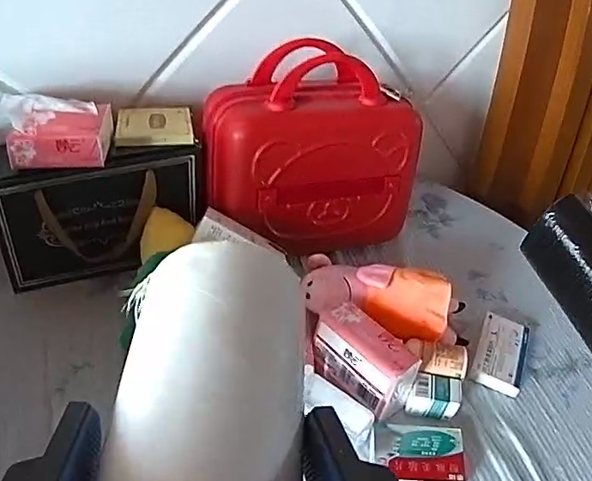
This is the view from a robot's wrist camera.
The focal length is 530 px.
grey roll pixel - (206, 432)
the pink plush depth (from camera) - 617 mm.
